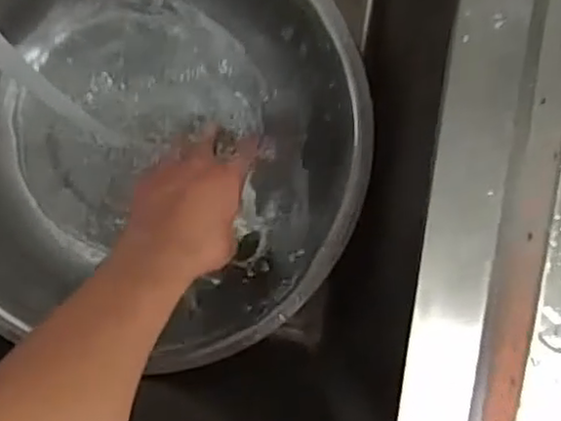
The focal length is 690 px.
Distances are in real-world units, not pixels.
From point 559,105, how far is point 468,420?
0.616ft

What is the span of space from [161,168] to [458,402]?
0.865ft

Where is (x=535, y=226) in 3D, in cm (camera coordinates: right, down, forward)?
(13.9, 0.8, 39.4)

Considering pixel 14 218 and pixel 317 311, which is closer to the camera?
pixel 14 218

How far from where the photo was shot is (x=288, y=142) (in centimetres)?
54.2

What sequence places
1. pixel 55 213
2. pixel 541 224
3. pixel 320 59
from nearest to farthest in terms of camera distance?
pixel 541 224 < pixel 320 59 < pixel 55 213

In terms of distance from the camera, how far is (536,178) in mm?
392

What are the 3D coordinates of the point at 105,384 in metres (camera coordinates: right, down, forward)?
(-0.090, 0.090, 0.356)

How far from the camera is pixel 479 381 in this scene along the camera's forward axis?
0.416 metres

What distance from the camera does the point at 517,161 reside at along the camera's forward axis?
397 mm

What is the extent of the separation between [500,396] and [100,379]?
224 mm

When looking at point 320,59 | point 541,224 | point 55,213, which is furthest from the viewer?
point 55,213

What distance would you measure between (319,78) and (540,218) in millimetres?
205

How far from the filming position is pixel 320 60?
524 mm

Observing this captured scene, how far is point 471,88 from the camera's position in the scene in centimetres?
39.2

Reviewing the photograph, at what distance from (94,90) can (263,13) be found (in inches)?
5.61

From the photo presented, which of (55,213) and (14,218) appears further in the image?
(55,213)

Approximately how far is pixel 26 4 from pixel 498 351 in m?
0.415

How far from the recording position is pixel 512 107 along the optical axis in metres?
0.393

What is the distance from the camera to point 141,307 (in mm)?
415

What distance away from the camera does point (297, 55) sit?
52.7cm

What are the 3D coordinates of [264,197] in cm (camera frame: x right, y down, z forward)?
(-1.3, -1.0, 54.8)
